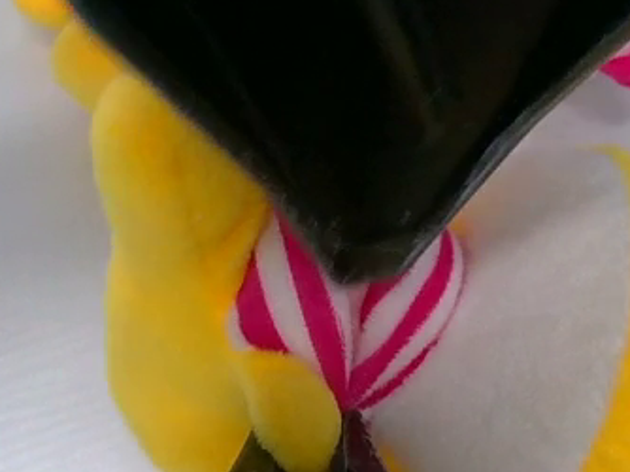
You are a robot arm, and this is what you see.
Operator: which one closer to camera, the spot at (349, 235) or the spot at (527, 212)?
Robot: The spot at (349, 235) is nearer the lens.
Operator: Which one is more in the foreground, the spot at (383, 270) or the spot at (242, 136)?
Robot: Going with the spot at (242, 136).
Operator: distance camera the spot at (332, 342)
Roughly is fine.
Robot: The camera is 13 centimetres from the spot at (332, 342).
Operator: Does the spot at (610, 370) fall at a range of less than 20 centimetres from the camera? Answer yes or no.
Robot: yes
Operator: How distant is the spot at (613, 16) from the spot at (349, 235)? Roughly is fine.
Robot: Roughly 5 centimetres in a straight line.
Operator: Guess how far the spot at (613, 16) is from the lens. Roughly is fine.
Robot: Maybe 8 centimetres.
